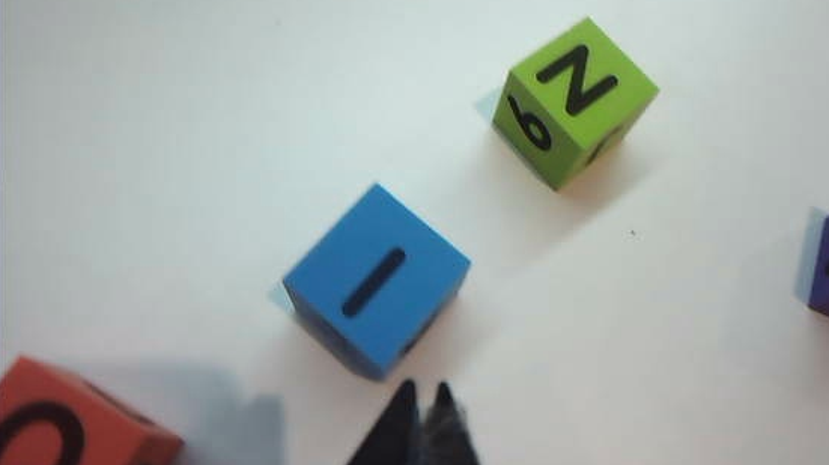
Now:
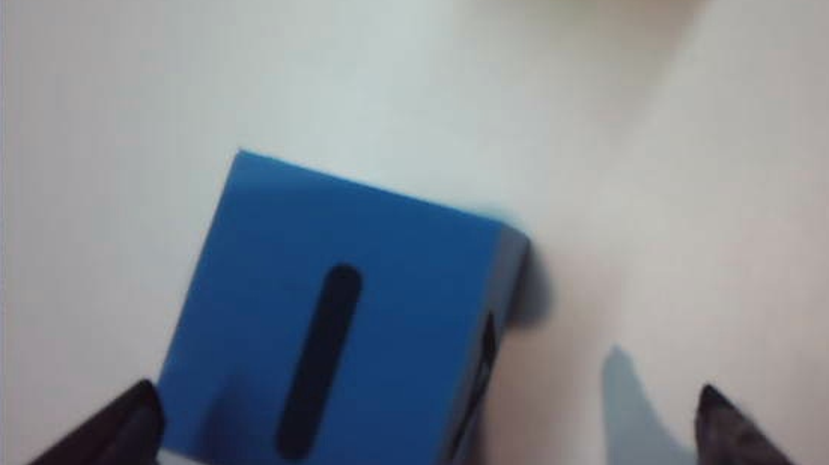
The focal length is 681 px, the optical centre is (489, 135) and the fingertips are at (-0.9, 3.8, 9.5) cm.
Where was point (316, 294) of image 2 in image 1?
[383, 255]
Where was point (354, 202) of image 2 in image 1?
[416, 227]
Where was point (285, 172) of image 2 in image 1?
[392, 202]
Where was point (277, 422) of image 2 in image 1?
[346, 299]
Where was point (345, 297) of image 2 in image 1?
[395, 261]
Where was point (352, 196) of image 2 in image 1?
[417, 225]
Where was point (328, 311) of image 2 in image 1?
[385, 264]
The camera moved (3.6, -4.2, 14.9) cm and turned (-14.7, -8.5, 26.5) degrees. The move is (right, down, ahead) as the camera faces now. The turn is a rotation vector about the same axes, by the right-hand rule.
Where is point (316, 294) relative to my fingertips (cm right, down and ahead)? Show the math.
Match in image 1: (383, 255)
Lens distortion: small
Corrected for the turn = (383, 255) rotated by (14.7, 8.5, -26.5) degrees = (506, 95)
Shift in y = 95 - 294 = -199 px
Pixels from centre = 95 - 135 = -40 px
Depth = (focal length * move down - pixels from centre * move ahead) / shift = (681 * (-4.2) - (-40) * 14.9) / (-199) = (-2860.2 - (-596)) / (-199) = -2264.2 / (-199) = 11.4 cm
Right of the camera = (x - centre x) * depth / focal length = (316 - 489) * 11.4 / 681 = -2.9 cm
Down from the camera = (y - centre y) * depth / focal length = (294 - 135) * 11.4 / 681 = 2.7 cm
Offset = (right, down, depth) - fingertips = (-2.9, 2.7, 11.4) - (-0.9, 3.8, 9.5) = (-2.0, -1.1, 1.9) cm
Is that point where the fingertips would close? no
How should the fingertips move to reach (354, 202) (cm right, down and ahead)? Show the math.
Match in image 1: (416, 227)
Lens distortion: small
Corrected for the turn = (416, 227) rotated by (14.7, 8.5, -26.5) degrees = (523, 57)
Shift in x = 523 - 354 = 169 px
Pixels from centre = 523 - 489 = 34 px
Depth = (focal length * move right - pixels from centre * move ahead) / shift = (681 * 3.6 - 34 * 14.9) / 169 = (2451.6 - 506.6) / 169 = 1945 / 169 = 11.5 cm
Right of the camera = (x - centre x) * depth / focal length = (354 - 489) * 11.5 / 681 = -2.3 cm
Down from the camera = (y - centre y) * depth / focal length = (202 - 135) * 11.5 / 681 = 1.1 cm
Offset = (right, down, depth) - fingertips = (-2.3, 1.1, 11.5) - (-0.9, 3.8, 9.5) = (-1.4, -2.7, 2.0) cm
Is that point where the fingertips would close? no
